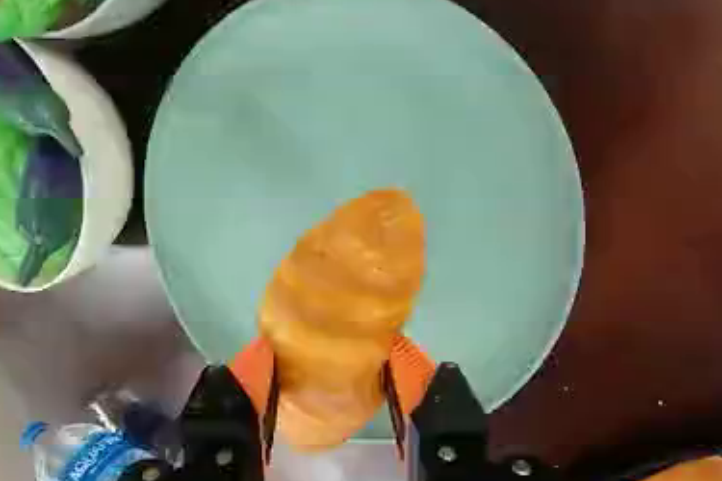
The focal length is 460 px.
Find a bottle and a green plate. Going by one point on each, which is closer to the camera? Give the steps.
Bottle: at (83, 460), depth: about 36.9 cm
Green plate: at (339, 87), depth: about 24.2 cm
Depths: 24.2 < 36.9
Closer: green plate
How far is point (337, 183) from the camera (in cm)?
26.0
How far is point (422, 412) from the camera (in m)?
0.139
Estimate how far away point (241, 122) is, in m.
0.267
